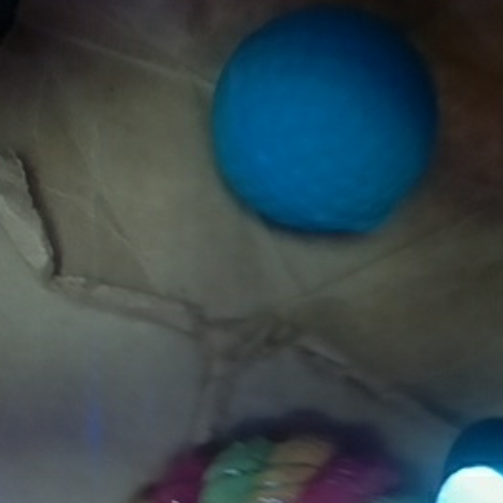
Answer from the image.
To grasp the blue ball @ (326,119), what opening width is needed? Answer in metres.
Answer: 0.039 metres or so.
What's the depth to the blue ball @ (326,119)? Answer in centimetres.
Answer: Depth: 10.4 centimetres.
